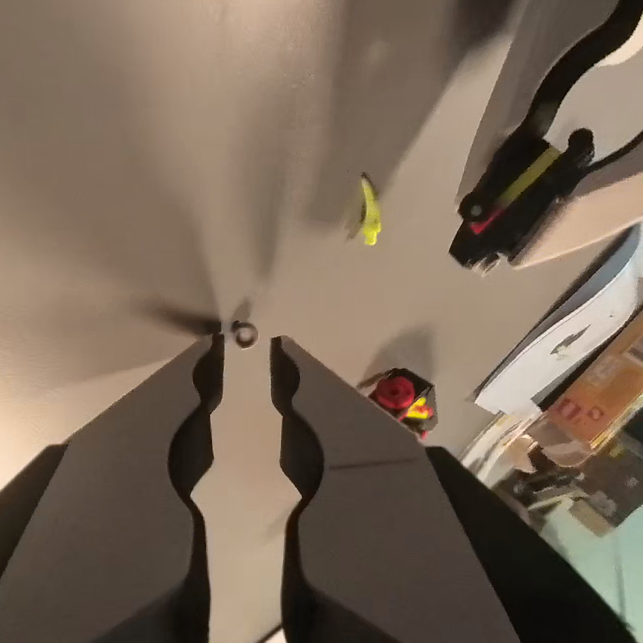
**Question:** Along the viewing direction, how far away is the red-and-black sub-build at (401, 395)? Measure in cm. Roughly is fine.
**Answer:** 23 cm.

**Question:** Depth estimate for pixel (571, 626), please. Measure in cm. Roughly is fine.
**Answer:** 7 cm.

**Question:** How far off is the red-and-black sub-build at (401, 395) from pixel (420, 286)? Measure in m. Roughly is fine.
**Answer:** 0.05 m.

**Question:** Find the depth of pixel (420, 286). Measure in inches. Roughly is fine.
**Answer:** 9 in.

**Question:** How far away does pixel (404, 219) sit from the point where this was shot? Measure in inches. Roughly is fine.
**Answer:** 7 in.

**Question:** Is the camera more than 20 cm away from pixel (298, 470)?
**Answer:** No.

